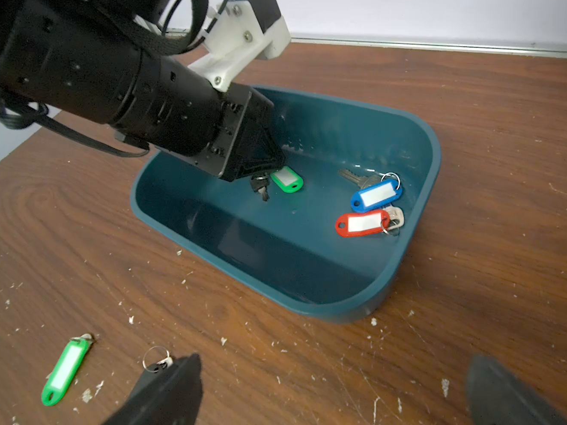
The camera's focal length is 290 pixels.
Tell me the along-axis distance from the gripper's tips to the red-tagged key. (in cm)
16.3
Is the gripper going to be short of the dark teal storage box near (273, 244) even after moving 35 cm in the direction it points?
no
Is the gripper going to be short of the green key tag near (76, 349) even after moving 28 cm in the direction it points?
no
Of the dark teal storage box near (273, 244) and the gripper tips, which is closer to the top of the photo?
the dark teal storage box near (273, 244)
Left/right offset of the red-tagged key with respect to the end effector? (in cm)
3.0 to the right
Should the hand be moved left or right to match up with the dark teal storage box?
left
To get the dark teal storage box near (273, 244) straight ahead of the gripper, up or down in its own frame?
down
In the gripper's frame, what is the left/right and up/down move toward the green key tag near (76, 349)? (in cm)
22.1 to the left, then 13.1 down
